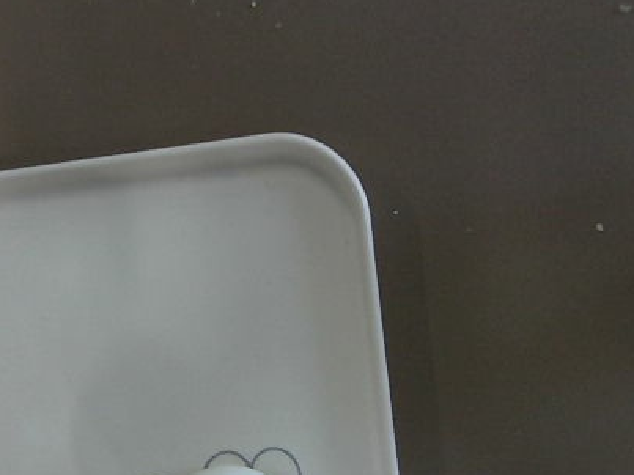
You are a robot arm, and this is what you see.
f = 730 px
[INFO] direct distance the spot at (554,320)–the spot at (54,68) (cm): 22.2
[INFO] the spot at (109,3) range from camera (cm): 29.1
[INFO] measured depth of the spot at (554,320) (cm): 27.3
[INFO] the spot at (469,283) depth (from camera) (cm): 27.7
